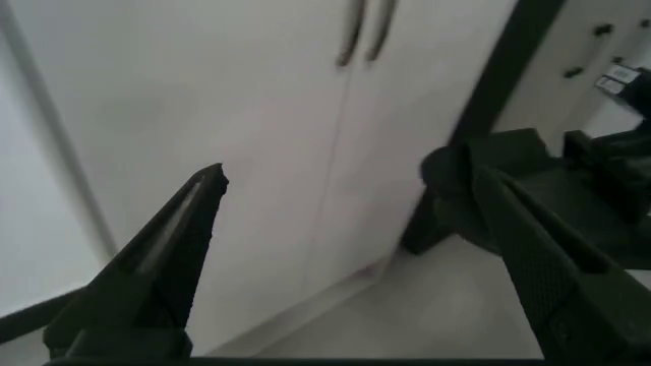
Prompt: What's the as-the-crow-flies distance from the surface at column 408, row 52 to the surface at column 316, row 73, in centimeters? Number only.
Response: 16.3

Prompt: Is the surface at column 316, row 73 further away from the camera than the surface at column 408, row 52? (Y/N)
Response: N

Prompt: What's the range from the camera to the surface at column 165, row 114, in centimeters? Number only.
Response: 27.8

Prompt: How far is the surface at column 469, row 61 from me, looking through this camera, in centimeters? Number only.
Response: 54.9

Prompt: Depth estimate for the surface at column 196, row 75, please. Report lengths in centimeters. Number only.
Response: 27.8

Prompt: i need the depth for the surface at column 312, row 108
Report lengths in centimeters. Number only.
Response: 38.5

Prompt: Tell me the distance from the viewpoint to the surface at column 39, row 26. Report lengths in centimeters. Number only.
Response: 20.0

